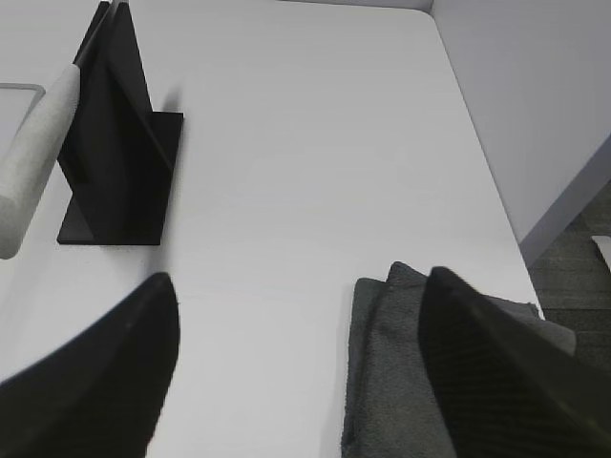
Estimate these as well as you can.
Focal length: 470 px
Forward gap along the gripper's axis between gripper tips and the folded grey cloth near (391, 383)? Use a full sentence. The approach depth from the fingertips to the folded grey cloth near (391, 383) is about 13.7 cm.
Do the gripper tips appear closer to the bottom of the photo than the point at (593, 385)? No.
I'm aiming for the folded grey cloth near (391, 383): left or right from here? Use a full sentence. The lateral correction needed for the folded grey cloth near (391, 383) is to the right.
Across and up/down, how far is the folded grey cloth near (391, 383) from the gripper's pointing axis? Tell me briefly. Move 6.1 cm right and 16.1 cm down.
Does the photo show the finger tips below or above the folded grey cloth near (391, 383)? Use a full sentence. In the photo, the finger tips are above the folded grey cloth near (391, 383).
